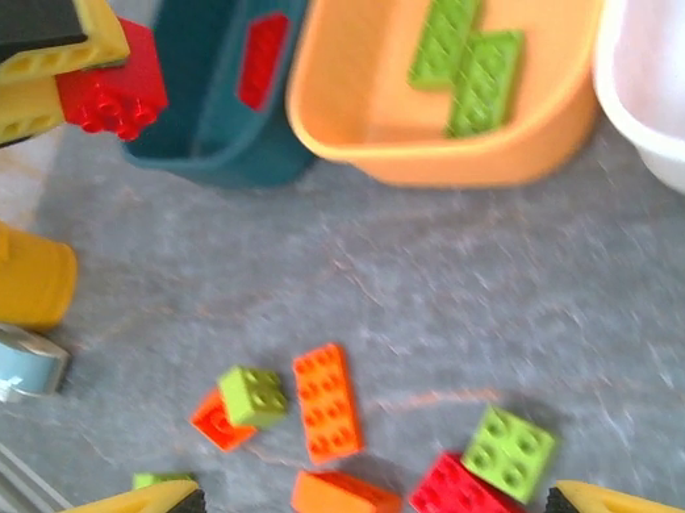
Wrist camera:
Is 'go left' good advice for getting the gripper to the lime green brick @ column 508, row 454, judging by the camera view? No.
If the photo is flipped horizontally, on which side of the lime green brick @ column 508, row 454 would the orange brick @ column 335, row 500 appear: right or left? Right.
